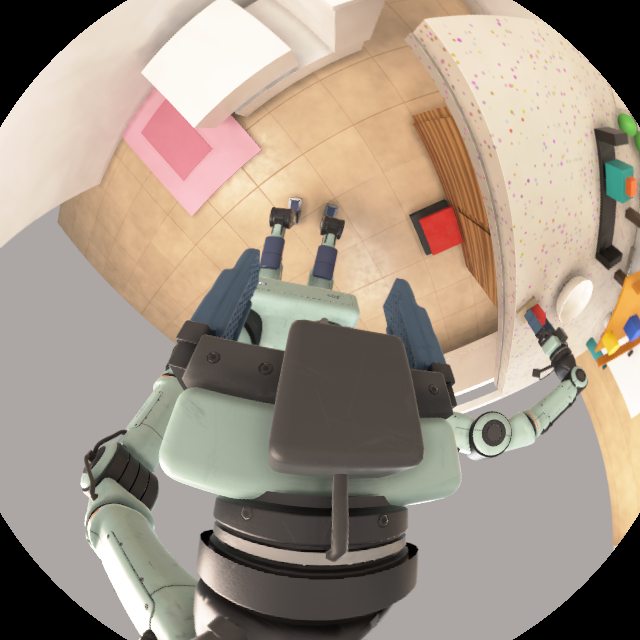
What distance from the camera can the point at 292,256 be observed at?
1.351 m

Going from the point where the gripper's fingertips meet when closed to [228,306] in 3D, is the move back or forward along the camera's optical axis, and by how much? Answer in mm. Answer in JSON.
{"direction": "back", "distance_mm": 57}

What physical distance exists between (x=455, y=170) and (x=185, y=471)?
110.2cm

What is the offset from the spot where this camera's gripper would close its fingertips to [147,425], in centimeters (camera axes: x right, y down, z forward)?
(-24.6, 17.7, 7.1)

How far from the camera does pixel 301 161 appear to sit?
949 millimetres

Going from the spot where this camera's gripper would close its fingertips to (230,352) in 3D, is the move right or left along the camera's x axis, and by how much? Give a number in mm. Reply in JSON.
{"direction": "left", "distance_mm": 34}

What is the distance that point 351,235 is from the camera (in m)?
1.233

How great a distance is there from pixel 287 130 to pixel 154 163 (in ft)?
2.752

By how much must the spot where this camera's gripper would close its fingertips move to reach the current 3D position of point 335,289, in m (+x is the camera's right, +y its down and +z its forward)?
(0.100, -0.177, 1.354)

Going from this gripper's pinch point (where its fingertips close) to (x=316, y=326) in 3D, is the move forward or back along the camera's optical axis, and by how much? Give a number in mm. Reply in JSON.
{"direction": "back", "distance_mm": 100}

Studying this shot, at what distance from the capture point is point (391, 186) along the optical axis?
1010 millimetres

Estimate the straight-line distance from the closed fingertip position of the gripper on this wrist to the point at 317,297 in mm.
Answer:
406

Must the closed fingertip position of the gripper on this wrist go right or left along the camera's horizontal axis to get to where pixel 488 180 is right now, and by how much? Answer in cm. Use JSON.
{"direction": "right", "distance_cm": 35.4}

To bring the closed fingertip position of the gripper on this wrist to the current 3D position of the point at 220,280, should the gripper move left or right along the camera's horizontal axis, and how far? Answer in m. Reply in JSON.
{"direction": "left", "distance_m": 0.057}

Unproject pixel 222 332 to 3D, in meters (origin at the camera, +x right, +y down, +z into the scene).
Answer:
(-0.042, 0.005, 0.090)

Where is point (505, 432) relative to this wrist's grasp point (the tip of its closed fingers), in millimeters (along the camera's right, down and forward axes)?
(336, 235, 121)

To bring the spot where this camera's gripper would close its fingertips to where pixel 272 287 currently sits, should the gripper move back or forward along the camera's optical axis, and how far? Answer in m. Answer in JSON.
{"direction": "forward", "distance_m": 0.401}

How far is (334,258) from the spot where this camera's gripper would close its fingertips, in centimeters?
62.8

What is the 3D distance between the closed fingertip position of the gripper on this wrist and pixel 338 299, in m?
0.422

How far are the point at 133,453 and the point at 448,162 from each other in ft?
4.159
